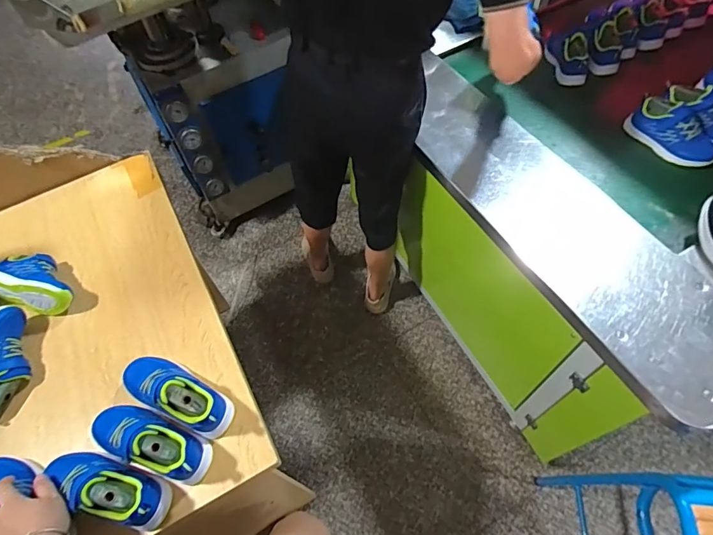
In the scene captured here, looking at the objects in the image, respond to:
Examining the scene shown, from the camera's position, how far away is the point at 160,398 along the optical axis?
0.63 meters

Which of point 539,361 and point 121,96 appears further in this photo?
point 121,96

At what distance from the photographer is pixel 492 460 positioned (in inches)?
52.68

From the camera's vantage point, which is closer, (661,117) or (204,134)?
(661,117)

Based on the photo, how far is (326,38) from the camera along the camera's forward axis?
883 mm

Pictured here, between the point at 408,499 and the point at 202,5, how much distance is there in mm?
1617

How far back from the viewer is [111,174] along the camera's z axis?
101.2 centimetres

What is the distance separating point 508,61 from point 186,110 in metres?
0.97

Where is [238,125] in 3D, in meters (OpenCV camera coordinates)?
(-0.404, -0.482, 1.471)

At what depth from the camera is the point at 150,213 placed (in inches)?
37.01

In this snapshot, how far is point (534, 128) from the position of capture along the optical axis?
1.13 meters

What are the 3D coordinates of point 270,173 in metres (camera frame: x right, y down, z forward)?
(-0.335, -0.360, 1.668)

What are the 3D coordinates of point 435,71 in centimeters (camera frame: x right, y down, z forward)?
(20.8, -51.9, 116.8)

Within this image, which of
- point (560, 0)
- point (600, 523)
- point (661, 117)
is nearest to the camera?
point (661, 117)

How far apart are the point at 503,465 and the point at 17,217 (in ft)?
4.75

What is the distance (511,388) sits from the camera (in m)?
1.37

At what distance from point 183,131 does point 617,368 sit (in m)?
1.29

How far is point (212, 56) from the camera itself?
51.88 inches

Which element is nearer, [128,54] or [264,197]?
[128,54]

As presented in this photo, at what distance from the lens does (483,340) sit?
142.3cm

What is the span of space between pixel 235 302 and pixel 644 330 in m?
1.32

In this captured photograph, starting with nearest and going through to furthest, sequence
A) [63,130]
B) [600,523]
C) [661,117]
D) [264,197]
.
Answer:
[661,117], [600,523], [264,197], [63,130]

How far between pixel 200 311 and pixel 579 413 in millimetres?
1035
